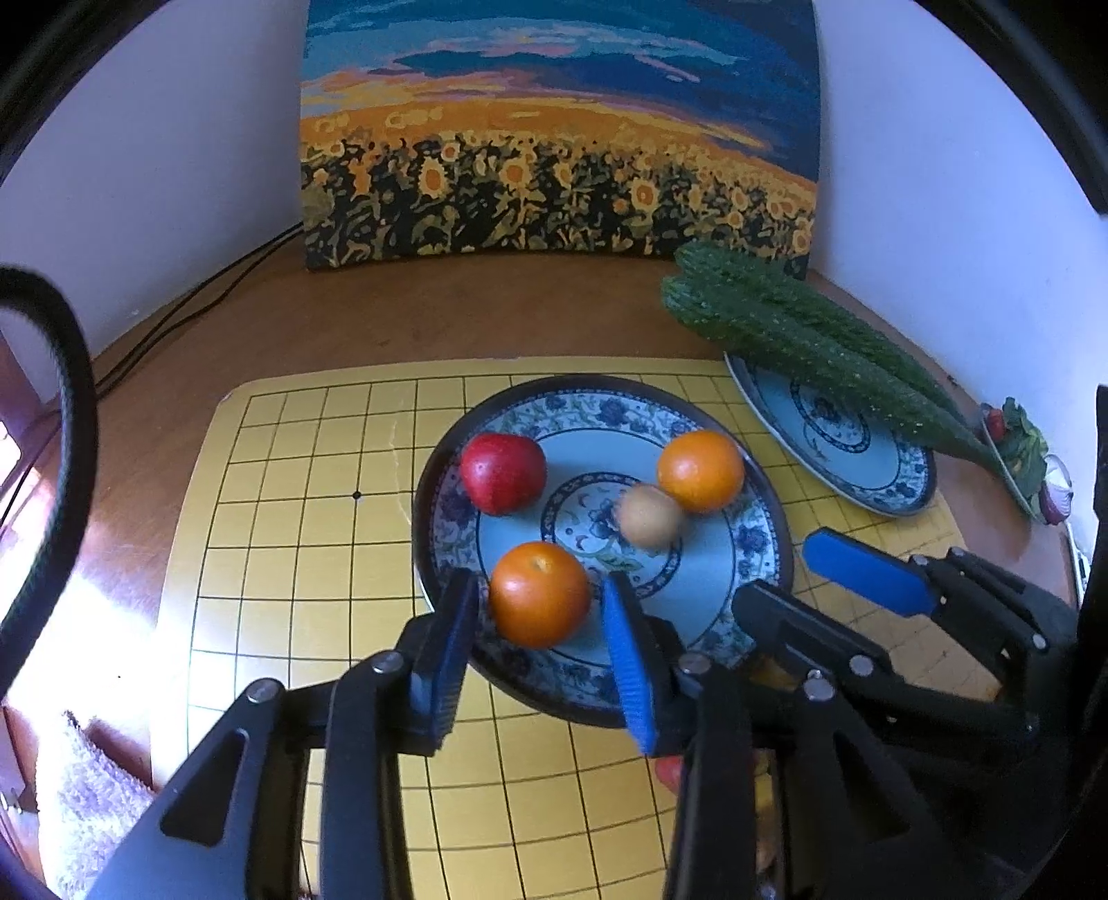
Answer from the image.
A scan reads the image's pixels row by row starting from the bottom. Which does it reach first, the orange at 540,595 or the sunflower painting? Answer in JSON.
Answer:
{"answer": "the orange"}
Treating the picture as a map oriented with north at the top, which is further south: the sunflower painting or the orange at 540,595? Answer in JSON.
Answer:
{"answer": "the orange"}
